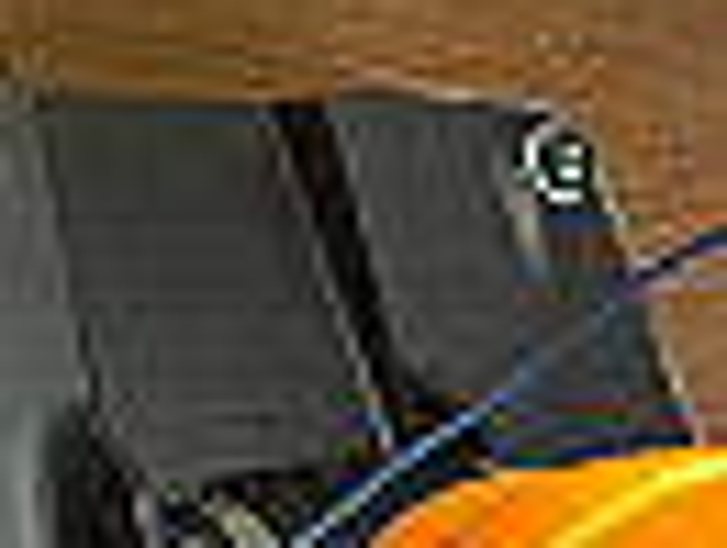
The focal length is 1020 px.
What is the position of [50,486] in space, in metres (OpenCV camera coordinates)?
(-0.136, 0.093, 0.426)

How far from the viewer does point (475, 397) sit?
2.014 ft

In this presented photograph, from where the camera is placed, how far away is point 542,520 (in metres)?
0.152

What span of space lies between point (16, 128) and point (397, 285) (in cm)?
23.9

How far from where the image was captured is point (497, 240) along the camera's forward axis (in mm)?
673

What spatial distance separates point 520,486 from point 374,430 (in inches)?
16.69

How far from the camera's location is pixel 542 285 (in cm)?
68.3

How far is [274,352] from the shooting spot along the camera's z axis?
573 mm

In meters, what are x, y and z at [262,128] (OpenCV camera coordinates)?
(-0.066, -0.094, 0.651)

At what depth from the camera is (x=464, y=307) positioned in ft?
2.076

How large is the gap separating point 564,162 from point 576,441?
0.633 feet

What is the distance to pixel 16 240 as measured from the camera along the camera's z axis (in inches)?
18.23

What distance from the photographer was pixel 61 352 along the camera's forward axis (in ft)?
1.487

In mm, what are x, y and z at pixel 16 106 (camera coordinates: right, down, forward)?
(-174, -85, 492)

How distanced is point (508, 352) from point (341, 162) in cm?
15.6

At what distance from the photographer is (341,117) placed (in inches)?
25.01

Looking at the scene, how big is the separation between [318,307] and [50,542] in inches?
9.38
